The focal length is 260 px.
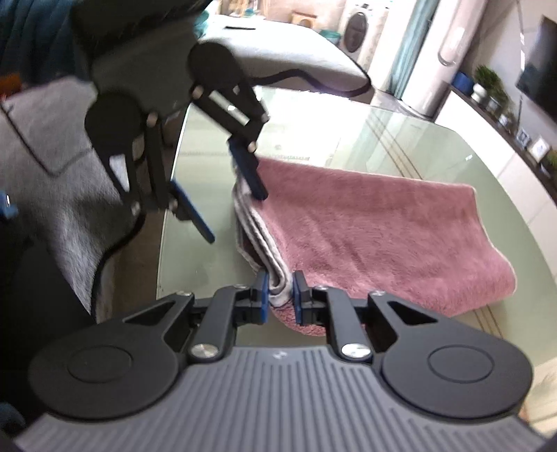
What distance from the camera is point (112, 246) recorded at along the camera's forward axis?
40.6 cm

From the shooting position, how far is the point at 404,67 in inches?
70.75

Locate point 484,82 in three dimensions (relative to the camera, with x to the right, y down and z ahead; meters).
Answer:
(1.576, -1.024, 1.330)

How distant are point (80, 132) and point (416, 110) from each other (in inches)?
89.02

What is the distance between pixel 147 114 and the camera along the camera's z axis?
0.436ft

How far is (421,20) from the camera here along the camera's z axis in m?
1.415

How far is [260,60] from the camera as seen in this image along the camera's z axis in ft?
2.392

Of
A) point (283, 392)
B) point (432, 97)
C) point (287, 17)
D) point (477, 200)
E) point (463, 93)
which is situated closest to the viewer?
point (283, 392)

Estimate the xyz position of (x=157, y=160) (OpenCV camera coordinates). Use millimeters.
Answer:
(-74, -33, 143)

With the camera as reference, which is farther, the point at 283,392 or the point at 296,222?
the point at 296,222

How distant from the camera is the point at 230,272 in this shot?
0.203m

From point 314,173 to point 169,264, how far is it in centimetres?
14.8

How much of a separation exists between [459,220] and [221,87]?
0.853 ft

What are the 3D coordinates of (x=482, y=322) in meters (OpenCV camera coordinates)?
(0.234, 0.124, 0.212)

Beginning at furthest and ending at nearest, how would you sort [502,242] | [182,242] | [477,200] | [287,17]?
[287,17]
[477,200]
[502,242]
[182,242]

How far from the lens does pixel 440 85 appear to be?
5.312 ft

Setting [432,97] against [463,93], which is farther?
[432,97]

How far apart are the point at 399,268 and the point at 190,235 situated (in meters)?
0.185

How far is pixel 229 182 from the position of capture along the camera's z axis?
0.876ft

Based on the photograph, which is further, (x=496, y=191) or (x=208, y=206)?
(x=496, y=191)

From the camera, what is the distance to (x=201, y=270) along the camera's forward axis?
199 mm

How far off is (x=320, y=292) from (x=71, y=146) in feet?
1.520

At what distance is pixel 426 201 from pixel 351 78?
75.5cm
